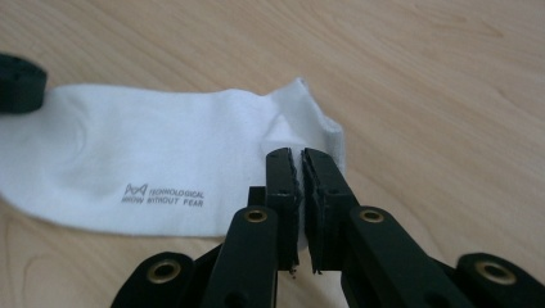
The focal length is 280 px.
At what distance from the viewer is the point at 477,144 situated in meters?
0.145

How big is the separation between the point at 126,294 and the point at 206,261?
1.7 centimetres

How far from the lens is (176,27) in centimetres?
21.3

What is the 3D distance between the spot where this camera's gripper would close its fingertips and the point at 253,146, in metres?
0.026

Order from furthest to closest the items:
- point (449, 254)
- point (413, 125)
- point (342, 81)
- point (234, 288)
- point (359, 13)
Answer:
point (359, 13)
point (342, 81)
point (413, 125)
point (449, 254)
point (234, 288)

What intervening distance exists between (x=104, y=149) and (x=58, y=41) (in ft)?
0.457

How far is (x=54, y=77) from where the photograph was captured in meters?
0.194

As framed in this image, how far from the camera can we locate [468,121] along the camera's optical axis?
0.500ft

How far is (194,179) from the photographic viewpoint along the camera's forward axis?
128mm

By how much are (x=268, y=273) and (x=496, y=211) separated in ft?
0.419

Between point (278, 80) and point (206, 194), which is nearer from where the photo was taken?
point (206, 194)

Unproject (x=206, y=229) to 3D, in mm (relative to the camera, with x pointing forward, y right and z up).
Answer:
(111, -26, -30)

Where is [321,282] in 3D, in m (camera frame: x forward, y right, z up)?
(0.117, 0.021, -0.054)

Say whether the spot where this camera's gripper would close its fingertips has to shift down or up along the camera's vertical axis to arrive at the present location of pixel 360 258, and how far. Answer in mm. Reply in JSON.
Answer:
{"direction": "down", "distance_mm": 17}

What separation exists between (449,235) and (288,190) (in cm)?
9.0

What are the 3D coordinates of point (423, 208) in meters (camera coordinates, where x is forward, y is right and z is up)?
(0.130, 0.071, -0.026)

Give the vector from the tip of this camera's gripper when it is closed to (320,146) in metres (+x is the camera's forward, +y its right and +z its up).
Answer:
(0.011, 0.013, 0.010)

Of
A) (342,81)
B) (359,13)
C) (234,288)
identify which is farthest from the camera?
(359,13)

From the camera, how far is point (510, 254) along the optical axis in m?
0.117

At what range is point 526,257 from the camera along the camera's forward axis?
11.6cm

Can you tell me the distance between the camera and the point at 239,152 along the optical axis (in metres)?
0.131

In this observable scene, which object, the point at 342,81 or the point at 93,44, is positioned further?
the point at 93,44

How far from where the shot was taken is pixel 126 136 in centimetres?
14.6

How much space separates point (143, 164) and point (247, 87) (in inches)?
3.05

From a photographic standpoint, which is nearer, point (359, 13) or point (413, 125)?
point (413, 125)

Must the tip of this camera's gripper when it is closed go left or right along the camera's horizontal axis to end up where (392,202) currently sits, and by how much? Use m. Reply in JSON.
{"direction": "right", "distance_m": 0.048}

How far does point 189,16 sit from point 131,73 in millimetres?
69
